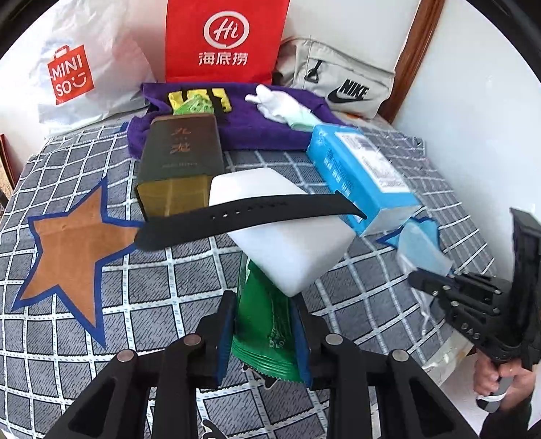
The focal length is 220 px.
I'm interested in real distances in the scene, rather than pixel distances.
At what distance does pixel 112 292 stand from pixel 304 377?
166 millimetres

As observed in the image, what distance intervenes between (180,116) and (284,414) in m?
0.309

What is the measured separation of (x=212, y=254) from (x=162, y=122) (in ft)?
0.518

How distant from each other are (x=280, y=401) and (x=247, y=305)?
0.321 ft

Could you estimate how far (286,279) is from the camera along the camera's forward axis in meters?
0.096

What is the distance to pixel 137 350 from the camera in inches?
4.96

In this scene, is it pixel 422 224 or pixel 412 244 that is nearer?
pixel 412 244

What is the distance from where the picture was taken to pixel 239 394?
124 millimetres

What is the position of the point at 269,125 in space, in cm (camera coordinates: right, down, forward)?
(0.0, -16.2, 36.1)

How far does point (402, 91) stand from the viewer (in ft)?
1.978

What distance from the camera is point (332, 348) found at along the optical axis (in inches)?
2.66

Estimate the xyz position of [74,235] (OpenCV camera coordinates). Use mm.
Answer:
(-205, 10, 166)

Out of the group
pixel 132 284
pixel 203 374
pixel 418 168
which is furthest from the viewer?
pixel 418 168

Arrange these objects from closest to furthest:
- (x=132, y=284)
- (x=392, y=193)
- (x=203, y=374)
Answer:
(x=203, y=374)
(x=132, y=284)
(x=392, y=193)

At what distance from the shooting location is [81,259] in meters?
0.154

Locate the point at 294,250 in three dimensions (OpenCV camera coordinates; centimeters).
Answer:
(1.0, 1.3, 9.3)

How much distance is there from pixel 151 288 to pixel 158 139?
0.141 meters

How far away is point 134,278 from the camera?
16.2 cm

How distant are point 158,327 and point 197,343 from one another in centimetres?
10.2

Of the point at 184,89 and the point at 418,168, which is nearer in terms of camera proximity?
the point at 184,89

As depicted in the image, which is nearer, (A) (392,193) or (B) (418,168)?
(A) (392,193)

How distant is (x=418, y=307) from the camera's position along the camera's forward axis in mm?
205

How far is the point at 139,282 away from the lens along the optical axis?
0.161 meters
